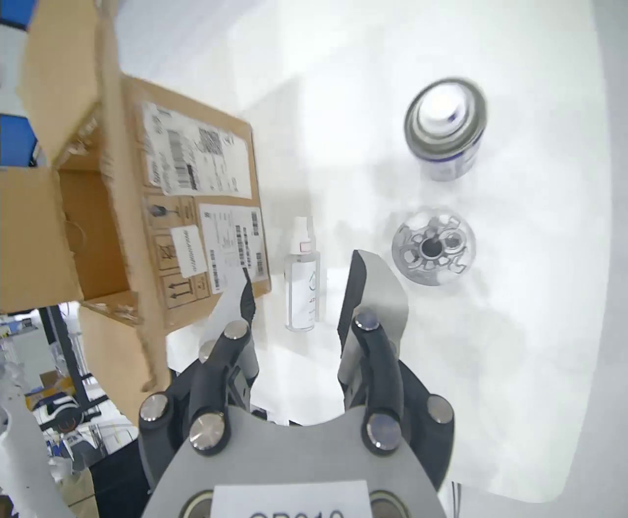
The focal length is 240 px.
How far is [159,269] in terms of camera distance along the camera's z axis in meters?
0.218

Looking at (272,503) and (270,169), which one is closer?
(272,503)

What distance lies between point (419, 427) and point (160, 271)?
0.229 metres

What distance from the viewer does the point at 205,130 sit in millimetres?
271

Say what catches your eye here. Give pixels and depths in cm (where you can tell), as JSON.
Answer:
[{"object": "clear round cap", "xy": [434, 246]}, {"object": "small clear spray bottle", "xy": [300, 305]}, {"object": "upright aerosol can", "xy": [445, 138], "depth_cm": 12.6}]

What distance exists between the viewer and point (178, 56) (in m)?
0.393

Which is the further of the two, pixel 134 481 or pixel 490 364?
pixel 134 481

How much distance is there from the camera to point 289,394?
1.231 feet

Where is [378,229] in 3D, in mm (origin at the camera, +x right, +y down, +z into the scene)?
(79, -24, 264)

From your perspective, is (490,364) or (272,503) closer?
(272,503)

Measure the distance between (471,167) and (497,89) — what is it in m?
0.065

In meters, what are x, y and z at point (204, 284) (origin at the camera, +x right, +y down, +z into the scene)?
(-0.110, 0.035, 0.257)

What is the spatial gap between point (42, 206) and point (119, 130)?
0.323 meters

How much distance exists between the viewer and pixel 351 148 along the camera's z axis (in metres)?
0.265

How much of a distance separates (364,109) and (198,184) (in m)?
0.195

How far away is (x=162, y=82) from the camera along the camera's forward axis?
0.426m

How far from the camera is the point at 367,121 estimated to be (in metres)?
0.250

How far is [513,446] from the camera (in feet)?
0.700
